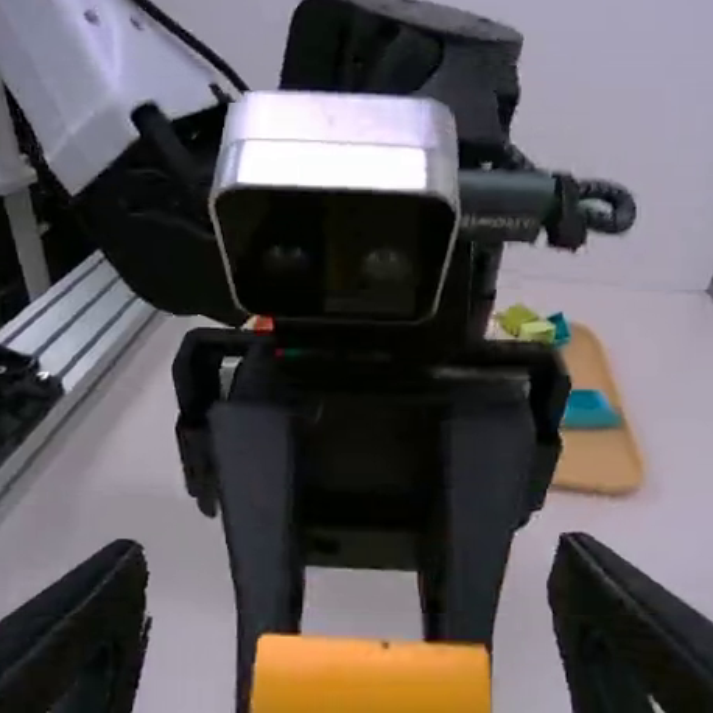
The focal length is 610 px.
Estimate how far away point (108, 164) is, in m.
0.22
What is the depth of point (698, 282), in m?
0.80
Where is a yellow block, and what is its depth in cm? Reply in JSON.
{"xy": [371, 677], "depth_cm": 8.0}
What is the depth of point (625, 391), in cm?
61.7
